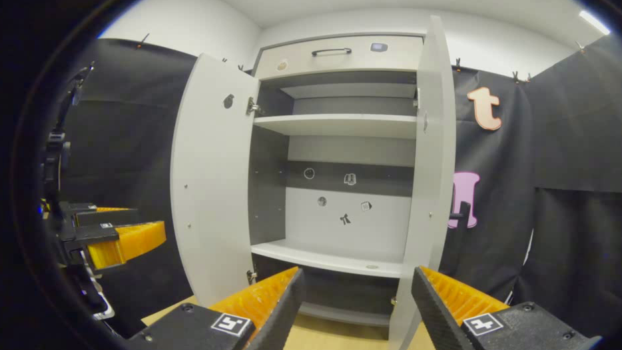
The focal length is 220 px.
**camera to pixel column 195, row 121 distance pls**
42.6 centimeters.

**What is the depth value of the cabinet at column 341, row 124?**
56.7 centimeters.

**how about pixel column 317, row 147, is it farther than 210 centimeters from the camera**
No.

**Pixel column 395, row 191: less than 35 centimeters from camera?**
No.

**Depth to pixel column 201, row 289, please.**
42.3 centimeters.

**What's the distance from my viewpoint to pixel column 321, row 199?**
84.9 centimeters.

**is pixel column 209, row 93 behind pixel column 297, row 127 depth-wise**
No.

